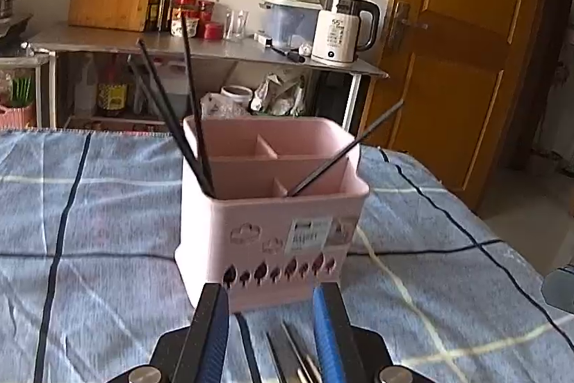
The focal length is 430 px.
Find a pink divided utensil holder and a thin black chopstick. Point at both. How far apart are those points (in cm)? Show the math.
Pink divided utensil holder: at (269, 245), depth ≈ 34.5 cm
Thin black chopstick: at (203, 157), depth ≈ 31.9 cm
Offset across the image ≈ 8.5 cm
Depth offset = 34.5 - 31.9 = 2.6 cm
Total distance = √(offset across the image² + depth offset²) = √(8.5² + 2.6²) = 8.9 cm
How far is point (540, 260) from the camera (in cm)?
190.6
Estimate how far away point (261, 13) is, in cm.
166.0
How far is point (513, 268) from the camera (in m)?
0.47
